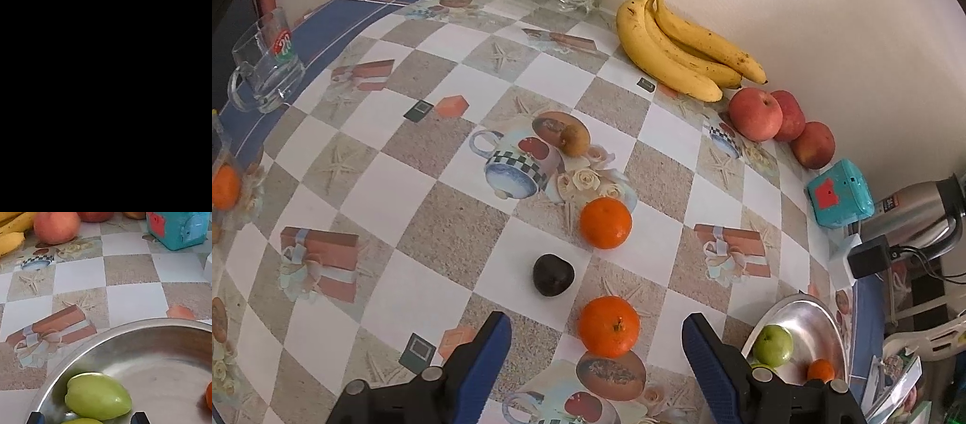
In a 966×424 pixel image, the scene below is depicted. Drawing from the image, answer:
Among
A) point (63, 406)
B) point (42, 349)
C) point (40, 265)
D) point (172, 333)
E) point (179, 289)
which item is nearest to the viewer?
point (63, 406)

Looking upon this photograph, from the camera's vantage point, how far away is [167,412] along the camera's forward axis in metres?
0.188

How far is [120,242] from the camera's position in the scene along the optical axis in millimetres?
343

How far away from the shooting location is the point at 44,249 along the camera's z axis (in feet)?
1.178

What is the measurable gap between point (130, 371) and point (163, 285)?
120mm

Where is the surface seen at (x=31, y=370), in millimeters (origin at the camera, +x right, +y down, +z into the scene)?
(-76, 52, 228)

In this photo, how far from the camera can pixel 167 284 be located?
11.01 inches

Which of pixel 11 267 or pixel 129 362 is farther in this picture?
pixel 11 267

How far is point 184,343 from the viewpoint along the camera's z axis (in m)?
0.208

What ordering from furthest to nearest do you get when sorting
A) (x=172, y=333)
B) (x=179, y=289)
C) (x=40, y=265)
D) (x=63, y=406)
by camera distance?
(x=40, y=265), (x=179, y=289), (x=172, y=333), (x=63, y=406)

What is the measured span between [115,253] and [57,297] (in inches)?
4.17

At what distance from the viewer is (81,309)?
0.269 meters

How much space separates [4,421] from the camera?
19.6 cm

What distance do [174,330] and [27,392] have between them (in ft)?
0.496

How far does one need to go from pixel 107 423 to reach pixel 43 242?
11.26 inches

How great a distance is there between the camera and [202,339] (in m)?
0.202

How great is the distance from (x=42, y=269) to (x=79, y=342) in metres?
0.140

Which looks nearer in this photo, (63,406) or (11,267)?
(63,406)

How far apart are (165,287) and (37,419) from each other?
0.720 ft

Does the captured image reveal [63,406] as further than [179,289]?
No

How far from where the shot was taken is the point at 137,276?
29.2 cm

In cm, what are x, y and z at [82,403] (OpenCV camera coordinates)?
(-1.8, 6.5, 17.1)

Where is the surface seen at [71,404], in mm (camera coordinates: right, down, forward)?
(-27, 67, 174)
